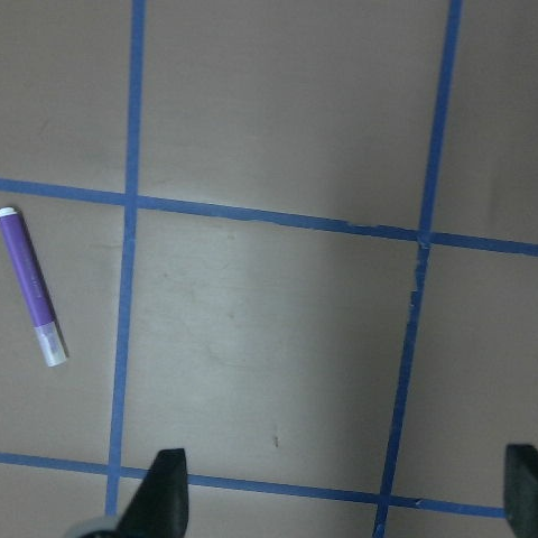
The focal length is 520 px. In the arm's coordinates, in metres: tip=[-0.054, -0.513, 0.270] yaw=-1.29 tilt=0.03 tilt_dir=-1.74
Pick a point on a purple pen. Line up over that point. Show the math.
Purple pen: at (14, 232)
Spot straight below the gripper: (311, 297)
Error right in the image ≈ -0.236 m
Error up in the image ≈ 0.061 m
Image right, in the arm's axes = (cos(yaw), sin(yaw)) = (cos(-1.29), sin(-1.29)) = (0.277, -0.961)
Image up, in the arm's axes = (-sin(yaw), cos(yaw)) = (0.961, 0.277)
Move = error right * image right + error up * image up = -0.236 * (0.277, -0.961) + 0.061 * (0.961, 0.277) = (-0.007, 0.244) m
Target = tip + move = (-0.054, -0.513) + (-0.007, 0.244) = (-0.061, -0.269) m
Length of the move = sqrt((-0.007)^2 + 0.244^2) = 0.244 m
Lined up before the move (within 0.02 m)? 0.244 >= 0.02, so no
